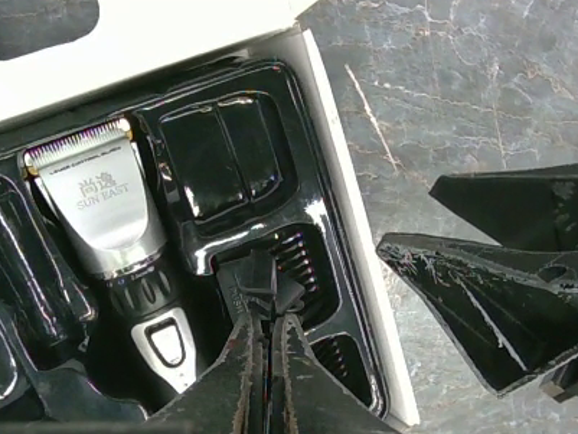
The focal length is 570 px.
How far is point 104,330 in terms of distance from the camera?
23.3cm

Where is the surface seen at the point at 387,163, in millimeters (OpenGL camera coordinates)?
(56, 30, -329)

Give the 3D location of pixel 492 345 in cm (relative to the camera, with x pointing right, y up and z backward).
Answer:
(8.3, -5.2, -22.8)

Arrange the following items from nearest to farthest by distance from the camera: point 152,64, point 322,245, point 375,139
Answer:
1. point 152,64
2. point 322,245
3. point 375,139

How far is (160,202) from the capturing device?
0.783ft

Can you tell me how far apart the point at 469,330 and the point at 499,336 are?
0.015m

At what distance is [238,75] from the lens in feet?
0.762

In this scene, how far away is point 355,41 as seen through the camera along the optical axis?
0.308 meters

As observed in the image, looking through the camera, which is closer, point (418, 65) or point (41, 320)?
point (41, 320)

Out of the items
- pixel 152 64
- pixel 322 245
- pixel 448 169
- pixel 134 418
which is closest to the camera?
pixel 152 64

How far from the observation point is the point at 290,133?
0.246m

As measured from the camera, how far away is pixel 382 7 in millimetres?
312

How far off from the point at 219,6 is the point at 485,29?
0.627 feet

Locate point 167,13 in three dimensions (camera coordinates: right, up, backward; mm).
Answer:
(-44, 73, -208)

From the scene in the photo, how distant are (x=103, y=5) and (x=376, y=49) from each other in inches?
6.37

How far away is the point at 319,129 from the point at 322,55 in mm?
73

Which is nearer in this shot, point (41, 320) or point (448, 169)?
point (41, 320)

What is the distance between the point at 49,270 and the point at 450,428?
294 mm

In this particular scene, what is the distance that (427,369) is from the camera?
36.8 centimetres

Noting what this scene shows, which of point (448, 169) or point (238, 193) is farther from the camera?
point (448, 169)

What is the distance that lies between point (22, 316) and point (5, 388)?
0.030 metres

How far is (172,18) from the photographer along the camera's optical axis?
20.9cm

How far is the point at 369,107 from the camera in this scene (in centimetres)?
31.9
